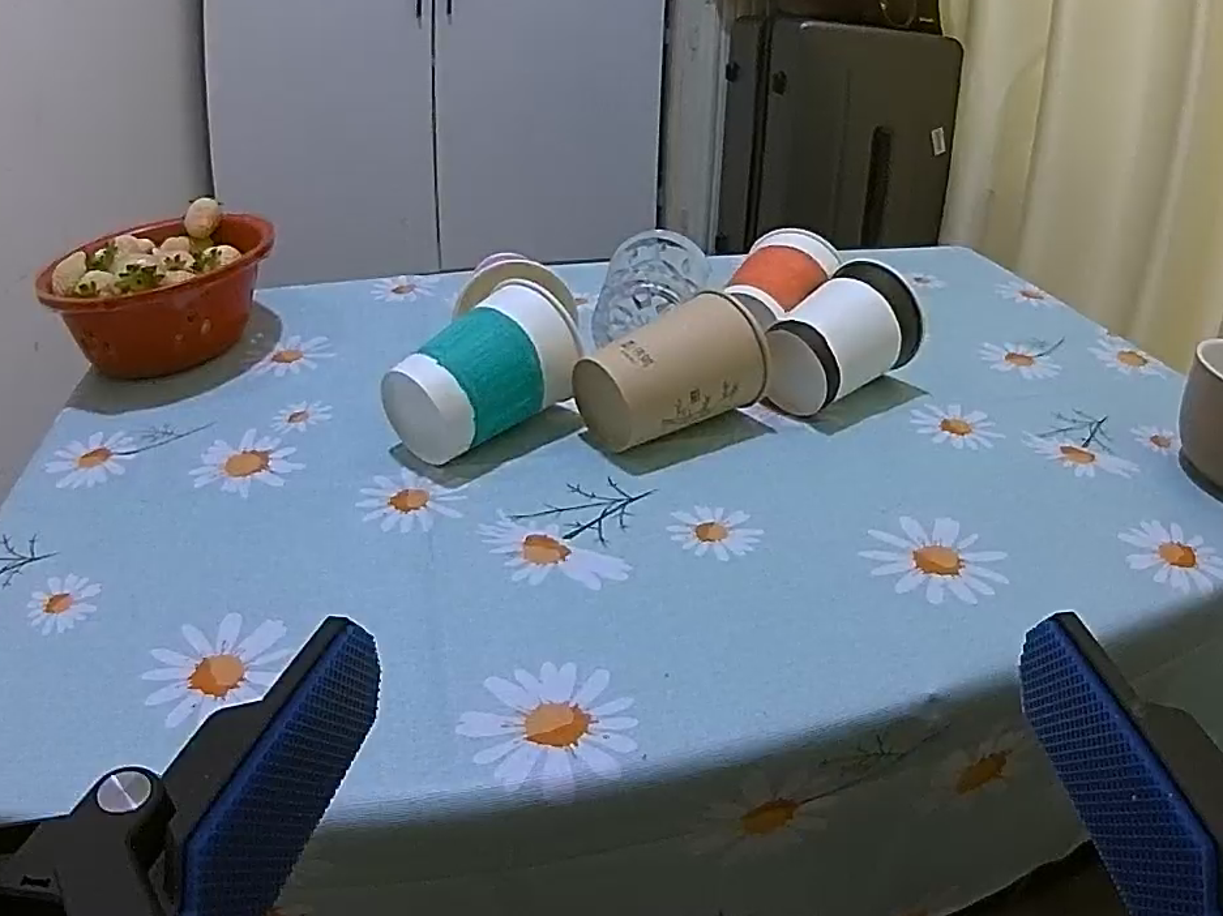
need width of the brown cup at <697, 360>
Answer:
0.06 meters
